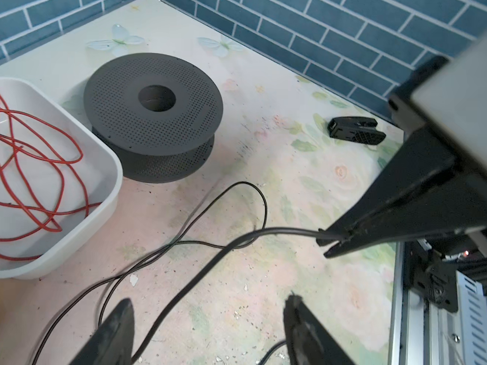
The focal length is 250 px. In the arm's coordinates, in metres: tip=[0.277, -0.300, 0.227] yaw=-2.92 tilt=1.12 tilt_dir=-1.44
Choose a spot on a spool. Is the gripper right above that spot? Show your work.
Spool: pixel (123, 113)
Going straight down, the gripper lands at: (165, 344)
Error right in the picture ≈ -0.085 m
Error up in the picture ≈ 0.241 m
Picture right, in the arm's axes = (cos(yaw), sin(yaw)) = (cos(-2.92), sin(-2.92)) = (-0.976, -0.220)
Picture up, in the arm's axes = (-sin(yaw), cos(yaw)) = (0.220, -0.976)
Move = error right * picture right + error up * picture up = -0.085 * (-0.976, -0.220) + 0.241 * (0.220, -0.976) = (0.136, -0.217) m
Goal = tip + move = (0.277, -0.300) + (0.136, -0.217) = (0.413, -0.517) m
Distance to move = sqrt(0.136^2 + (-0.217)^2) = 0.256 m
Lined up (within 0.02 m)? 0.256 >= 0.02, so no
